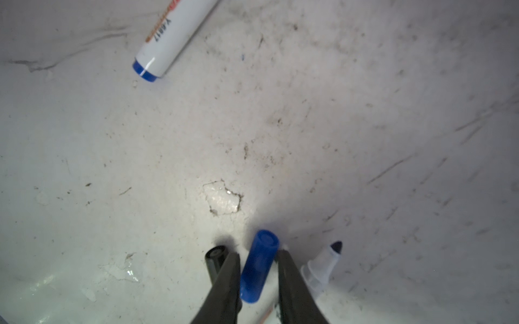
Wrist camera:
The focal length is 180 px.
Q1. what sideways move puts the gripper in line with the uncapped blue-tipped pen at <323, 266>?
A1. 3.4 cm to the right

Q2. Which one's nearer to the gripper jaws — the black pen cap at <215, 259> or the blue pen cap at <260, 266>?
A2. the blue pen cap

